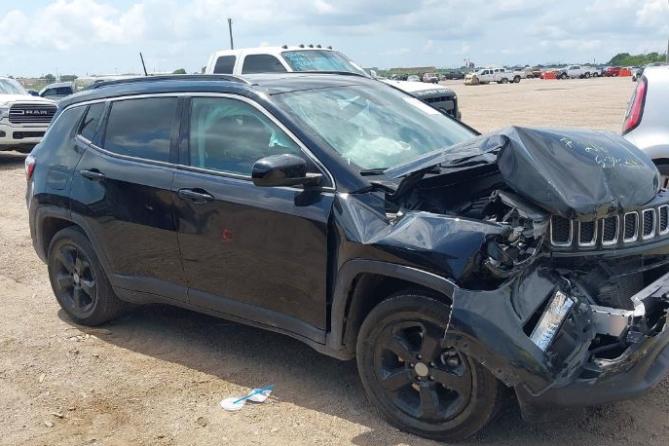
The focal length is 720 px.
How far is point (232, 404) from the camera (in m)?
4.348
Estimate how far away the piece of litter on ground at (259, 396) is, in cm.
441.6
